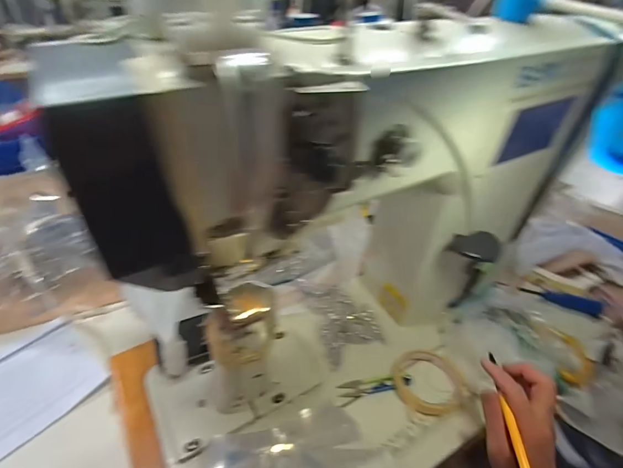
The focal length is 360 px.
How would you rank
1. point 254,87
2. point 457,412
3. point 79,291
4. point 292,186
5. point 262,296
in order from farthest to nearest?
1. point 79,291
2. point 457,412
3. point 262,296
4. point 292,186
5. point 254,87

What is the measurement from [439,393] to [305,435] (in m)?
0.191

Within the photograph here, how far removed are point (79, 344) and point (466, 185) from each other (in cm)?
60.4

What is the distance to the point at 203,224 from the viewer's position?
24.0 cm

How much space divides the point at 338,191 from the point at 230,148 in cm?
10.3

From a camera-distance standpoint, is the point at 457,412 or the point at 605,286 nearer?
the point at 457,412

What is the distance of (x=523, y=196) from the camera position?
0.471m

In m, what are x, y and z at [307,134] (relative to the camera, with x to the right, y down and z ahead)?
(-0.002, -0.066, 0.235)

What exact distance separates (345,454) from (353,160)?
347mm

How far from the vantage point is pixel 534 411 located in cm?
35.9

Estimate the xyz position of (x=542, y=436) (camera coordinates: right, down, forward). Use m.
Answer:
(0.229, 0.200, 0.353)

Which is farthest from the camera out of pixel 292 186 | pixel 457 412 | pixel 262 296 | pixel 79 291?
pixel 79 291

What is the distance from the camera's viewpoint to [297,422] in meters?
0.447

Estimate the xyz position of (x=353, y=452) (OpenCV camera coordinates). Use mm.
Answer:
(49, 257, 419)

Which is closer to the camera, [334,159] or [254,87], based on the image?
[254,87]

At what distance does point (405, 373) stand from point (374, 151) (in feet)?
1.172

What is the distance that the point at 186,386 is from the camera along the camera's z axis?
1.532 feet

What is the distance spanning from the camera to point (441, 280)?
51.9 cm

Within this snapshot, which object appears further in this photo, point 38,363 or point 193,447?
point 38,363

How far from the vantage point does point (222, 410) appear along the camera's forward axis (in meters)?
0.445

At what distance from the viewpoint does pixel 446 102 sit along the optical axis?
0.290 m

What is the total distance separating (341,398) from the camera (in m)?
0.474

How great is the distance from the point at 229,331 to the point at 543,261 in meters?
0.610
